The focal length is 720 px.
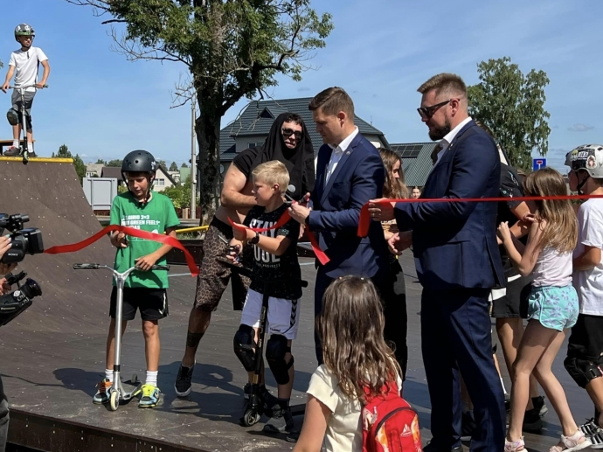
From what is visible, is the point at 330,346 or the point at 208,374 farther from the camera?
the point at 208,374

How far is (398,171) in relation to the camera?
511 cm

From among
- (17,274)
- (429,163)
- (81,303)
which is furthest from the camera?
(429,163)

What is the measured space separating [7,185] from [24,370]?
197 inches

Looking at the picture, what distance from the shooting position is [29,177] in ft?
36.0

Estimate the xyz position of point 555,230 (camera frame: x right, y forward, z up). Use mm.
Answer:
(1448, 4149, -25)

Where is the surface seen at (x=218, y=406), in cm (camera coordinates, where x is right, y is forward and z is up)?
(-59, 516, -128)

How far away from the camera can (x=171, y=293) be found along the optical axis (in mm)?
10847

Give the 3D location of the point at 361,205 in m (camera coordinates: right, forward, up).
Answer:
(0.33, 4.04, 0.12)

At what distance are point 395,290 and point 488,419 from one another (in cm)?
103

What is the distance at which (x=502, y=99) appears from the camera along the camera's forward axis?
6196cm

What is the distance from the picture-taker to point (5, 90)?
497 inches

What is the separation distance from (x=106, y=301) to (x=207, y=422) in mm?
5152

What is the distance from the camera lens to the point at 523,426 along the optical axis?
15.0ft

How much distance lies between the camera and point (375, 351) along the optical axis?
2755 mm

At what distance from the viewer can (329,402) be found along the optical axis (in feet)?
8.80

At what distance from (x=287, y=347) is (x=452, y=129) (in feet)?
5.55

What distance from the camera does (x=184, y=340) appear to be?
25.7ft

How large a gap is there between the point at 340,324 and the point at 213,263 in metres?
2.75

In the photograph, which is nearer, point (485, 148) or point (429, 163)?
point (485, 148)

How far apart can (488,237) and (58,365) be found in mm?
4315

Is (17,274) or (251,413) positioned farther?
(251,413)

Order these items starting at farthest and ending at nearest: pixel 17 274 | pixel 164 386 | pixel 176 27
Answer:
pixel 176 27
pixel 164 386
pixel 17 274
